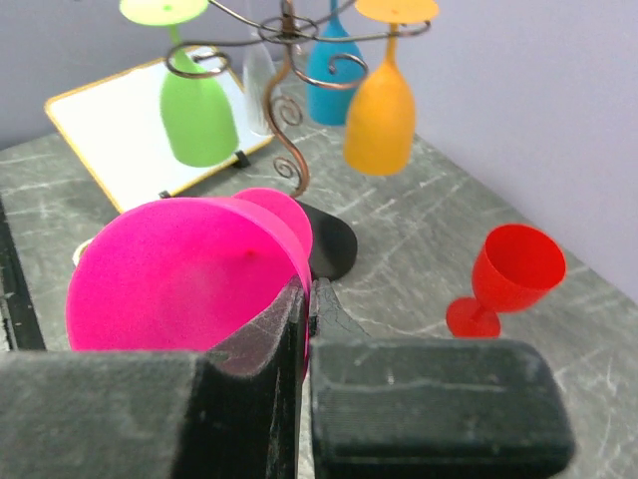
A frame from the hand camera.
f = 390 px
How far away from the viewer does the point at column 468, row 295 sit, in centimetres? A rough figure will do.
56 centimetres

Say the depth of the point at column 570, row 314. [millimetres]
551 millimetres

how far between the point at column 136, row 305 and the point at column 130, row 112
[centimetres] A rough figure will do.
57 centimetres

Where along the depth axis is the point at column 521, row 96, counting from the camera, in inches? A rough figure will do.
22 inches

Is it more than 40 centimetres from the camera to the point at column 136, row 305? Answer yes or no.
no

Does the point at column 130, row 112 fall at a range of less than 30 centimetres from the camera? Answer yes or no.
no

